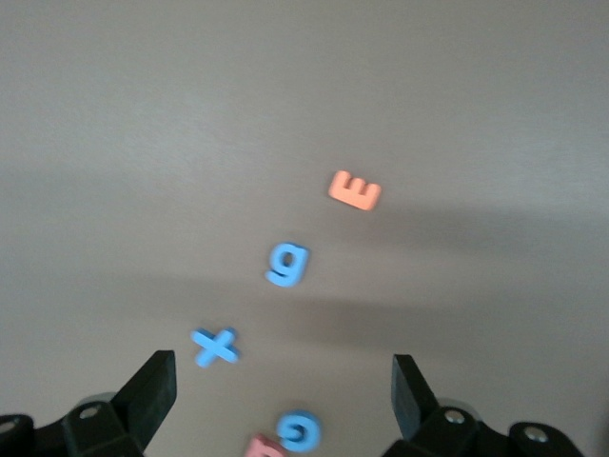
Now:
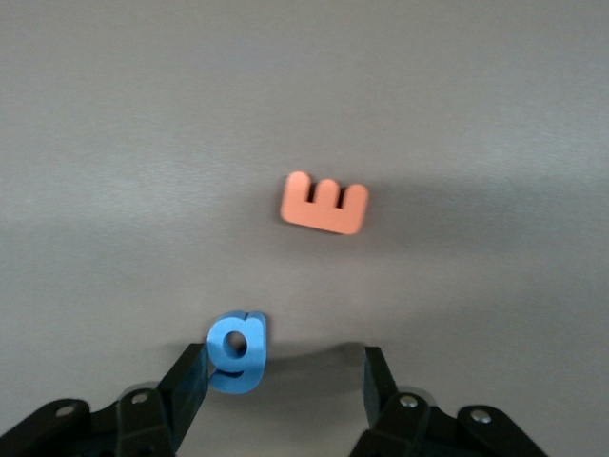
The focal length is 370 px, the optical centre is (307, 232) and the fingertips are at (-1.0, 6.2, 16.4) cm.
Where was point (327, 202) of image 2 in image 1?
[356, 190]
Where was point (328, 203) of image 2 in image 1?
[357, 190]
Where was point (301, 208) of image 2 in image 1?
[340, 191]
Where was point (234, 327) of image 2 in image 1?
[289, 249]
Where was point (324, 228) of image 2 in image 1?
[352, 204]
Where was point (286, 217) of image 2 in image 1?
[330, 194]
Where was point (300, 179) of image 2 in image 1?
[343, 175]
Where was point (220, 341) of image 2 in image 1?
[278, 258]
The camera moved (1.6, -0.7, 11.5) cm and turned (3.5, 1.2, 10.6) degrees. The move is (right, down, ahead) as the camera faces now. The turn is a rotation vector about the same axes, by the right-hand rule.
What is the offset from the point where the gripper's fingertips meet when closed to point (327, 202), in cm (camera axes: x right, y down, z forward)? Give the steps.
Match in image 1: (356, 190)
Lens distortion: small, but there's too little parallax to triangulate reliably
Estimated depth: about 14.6 cm
Right of the camera = (x - centre x) * depth / focal length = (327 - 307) * 14.6 / 370 = 0.8 cm
Down from the camera = (y - centre y) * depth / focal length = (202 - 232) * 14.6 / 370 = -1.2 cm
Offset = (right, down, depth) - fingertips = (0.8, -1.2, 14.6) - (-1.0, 6.2, 16.4) = (1.8, -7.4, -1.8) cm
If I closed now, would that point be between the fingertips? no
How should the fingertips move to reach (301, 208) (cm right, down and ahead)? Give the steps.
Match in image 1: (340, 191)
Lens distortion: small
Corrected for the turn = (340, 191) rotated by (-3.5, -1.2, -10.6) degrees = (326, 209)
Parallax in x = 326 - 301 = 25 px
Pixels from centre = 326 - 307 = 19 px
Depth = (focal length * move right - pixels from centre * move ahead) / parallax = (370 * 1.6 - 19 * 11.5) / 25 = (592 - 218.5) / 25 = 373.5 / 25 = 14.9 cm
Right of the camera = (x - centre x) * depth / focal length = (301 - 307) * 14.9 / 370 = -0.2 cm
Down from the camera = (y - centre y) * depth / focal length = (208 - 232) * 14.9 / 370 = -1.0 cm
Offset = (right, down, depth) - fingertips = (-0.2, -1.0, 14.9) - (-1.0, 6.2, 16.4) = (0.8, -7.2, -1.5) cm
If I closed now, would that point be between the fingertips? no
